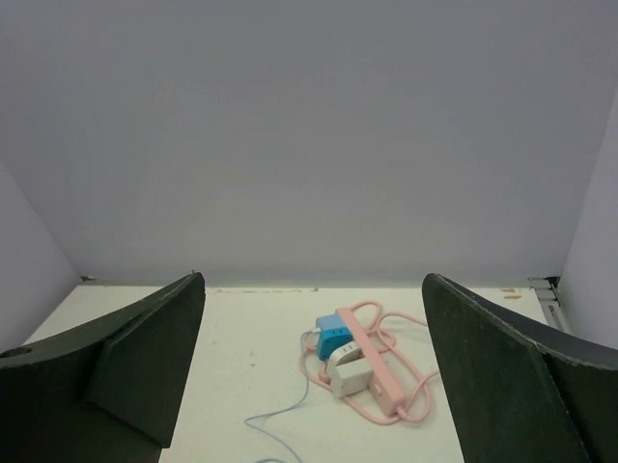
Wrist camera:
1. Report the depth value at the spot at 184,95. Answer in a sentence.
In this image, the depth of the spot at 184,95 is roughly 66.8 centimeters.
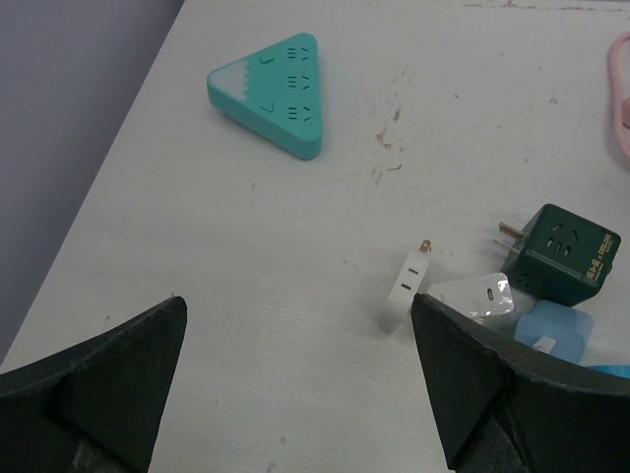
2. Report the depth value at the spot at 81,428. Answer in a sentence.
In this image, the depth of the spot at 81,428 is roughly 8.1 centimeters.
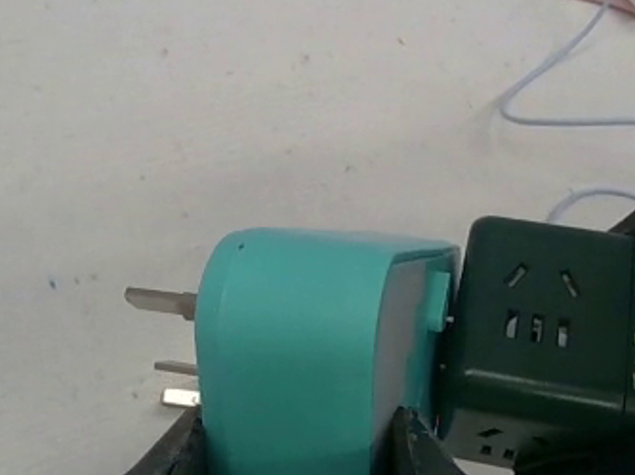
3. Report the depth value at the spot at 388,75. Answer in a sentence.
In this image, the depth of the spot at 388,75 is roughly 42.3 centimeters.
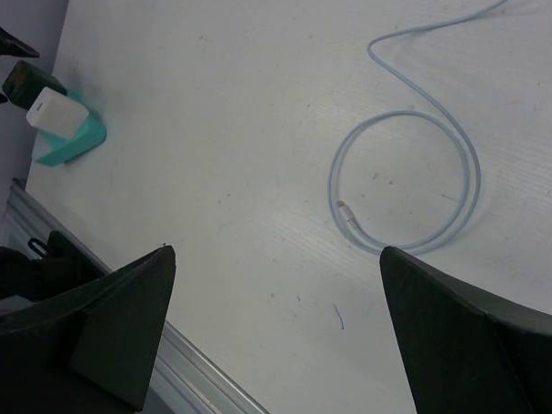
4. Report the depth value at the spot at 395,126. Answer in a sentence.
In this image, the depth of the spot at 395,126 is roughly 31.2 centimeters.
